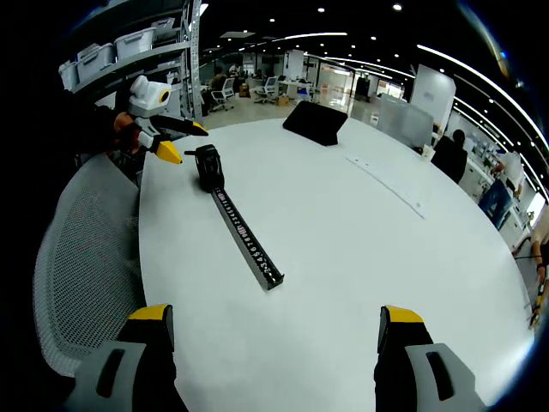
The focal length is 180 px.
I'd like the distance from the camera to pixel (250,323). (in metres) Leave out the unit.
0.189
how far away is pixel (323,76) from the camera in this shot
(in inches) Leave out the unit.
159.8
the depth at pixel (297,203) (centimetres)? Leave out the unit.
33.6
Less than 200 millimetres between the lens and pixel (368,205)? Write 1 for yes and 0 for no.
0
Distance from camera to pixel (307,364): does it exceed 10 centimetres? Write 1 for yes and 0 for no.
1
